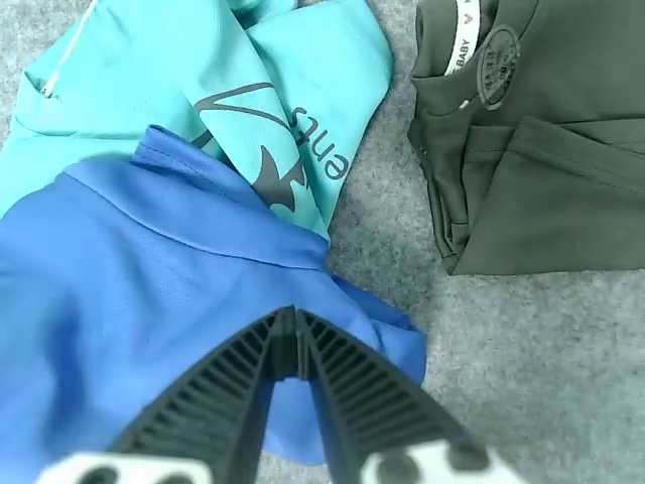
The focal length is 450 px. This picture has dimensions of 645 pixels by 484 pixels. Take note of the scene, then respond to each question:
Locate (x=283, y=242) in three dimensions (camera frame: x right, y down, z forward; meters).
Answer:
(-0.016, -0.001, 0.193)

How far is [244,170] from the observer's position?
20.6 cm

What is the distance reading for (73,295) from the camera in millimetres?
183

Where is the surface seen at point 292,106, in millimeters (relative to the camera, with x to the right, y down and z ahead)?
(-14, -68, 225)

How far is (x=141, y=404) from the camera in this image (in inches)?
6.74

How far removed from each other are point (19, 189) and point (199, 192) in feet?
0.304

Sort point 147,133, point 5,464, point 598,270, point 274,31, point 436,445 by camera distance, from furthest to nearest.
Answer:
point 598,270 > point 274,31 > point 147,133 > point 5,464 > point 436,445

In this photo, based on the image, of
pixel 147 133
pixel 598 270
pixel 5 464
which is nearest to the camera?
pixel 5 464

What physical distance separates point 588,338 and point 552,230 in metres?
0.063

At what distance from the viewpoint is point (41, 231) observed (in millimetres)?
188

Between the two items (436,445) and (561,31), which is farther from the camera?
(561,31)

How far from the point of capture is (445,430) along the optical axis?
82 mm

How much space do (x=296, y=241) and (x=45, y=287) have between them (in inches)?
4.02

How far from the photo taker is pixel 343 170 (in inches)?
8.96

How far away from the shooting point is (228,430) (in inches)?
3.29

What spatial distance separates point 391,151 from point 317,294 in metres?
0.099

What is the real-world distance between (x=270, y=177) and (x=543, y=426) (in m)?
0.203

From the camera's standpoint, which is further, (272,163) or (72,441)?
(272,163)

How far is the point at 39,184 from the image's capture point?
21.4 centimetres

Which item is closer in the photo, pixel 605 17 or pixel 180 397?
pixel 180 397

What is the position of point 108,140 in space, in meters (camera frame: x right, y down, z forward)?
(-0.096, -0.047, 0.207)

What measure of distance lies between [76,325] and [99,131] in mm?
90

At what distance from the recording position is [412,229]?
24.6 centimetres
